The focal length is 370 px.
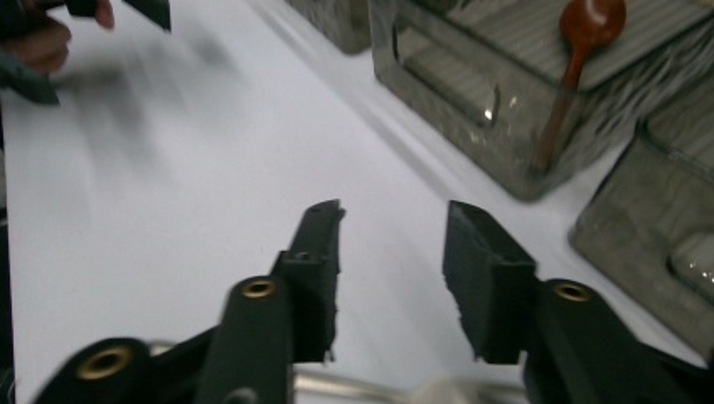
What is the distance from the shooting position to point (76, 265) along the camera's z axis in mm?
212

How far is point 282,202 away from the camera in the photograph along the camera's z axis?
0.718 feet

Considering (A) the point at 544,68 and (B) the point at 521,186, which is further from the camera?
(A) the point at 544,68

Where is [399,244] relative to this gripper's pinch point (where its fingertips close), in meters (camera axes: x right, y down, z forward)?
(0.014, 0.016, 0.081)

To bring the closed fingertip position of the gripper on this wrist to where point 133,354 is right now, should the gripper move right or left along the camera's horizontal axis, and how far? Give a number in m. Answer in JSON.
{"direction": "left", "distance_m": 0.043}

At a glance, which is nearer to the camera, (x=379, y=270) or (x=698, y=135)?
(x=379, y=270)

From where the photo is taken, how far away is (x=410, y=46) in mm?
210

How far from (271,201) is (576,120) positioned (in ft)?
0.531

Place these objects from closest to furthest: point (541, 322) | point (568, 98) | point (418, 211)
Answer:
point (541, 322)
point (568, 98)
point (418, 211)

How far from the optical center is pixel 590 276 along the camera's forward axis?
6.73 inches

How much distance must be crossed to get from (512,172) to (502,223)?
2.7 cm

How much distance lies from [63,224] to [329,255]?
23.8cm

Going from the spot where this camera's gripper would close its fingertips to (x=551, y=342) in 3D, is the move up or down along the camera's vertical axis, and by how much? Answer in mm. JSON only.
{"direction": "down", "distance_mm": 16}

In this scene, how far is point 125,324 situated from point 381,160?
166mm

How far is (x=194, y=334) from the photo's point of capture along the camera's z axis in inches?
7.07

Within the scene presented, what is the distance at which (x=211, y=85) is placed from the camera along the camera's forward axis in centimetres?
29.5

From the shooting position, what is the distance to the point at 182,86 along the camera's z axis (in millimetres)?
299

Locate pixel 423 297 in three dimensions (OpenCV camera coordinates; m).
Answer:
(0.032, 0.046, 0.176)

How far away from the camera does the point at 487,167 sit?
0.206 m

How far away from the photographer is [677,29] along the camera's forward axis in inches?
10.35

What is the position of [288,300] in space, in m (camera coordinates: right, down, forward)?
(-0.012, 0.018, 0.068)

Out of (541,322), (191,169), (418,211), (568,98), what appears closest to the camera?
(541,322)

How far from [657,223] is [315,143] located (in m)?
0.182

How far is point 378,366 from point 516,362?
9.5cm

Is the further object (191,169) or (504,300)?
(191,169)

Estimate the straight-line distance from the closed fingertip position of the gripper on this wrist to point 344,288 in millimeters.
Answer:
81

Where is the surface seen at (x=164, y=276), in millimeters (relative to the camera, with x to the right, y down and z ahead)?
(-106, 41, 200)
